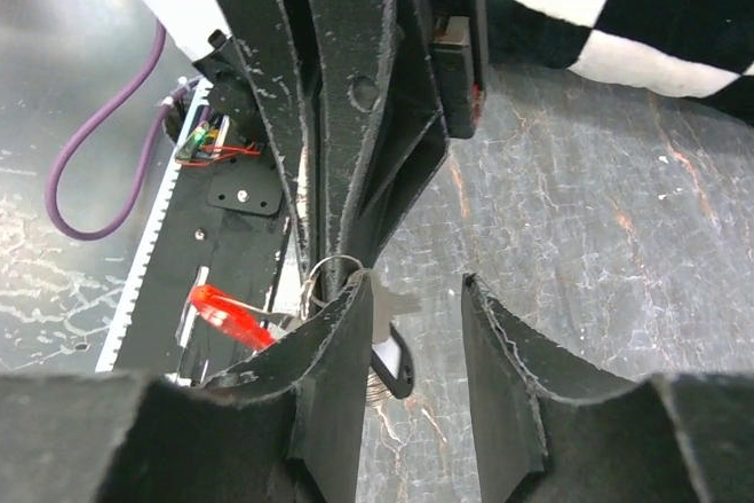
Q1. Tell me whether the red-headed metal key seen at 220,308 is left or right of the end effector. Tell me briefly.
A1. That's left.

Q2. what's the forward distance to the red-headed metal key seen at 220,308 from the fingertips along the tool axis
Tell me briefly.
A2. Around 0.5 inches to go.

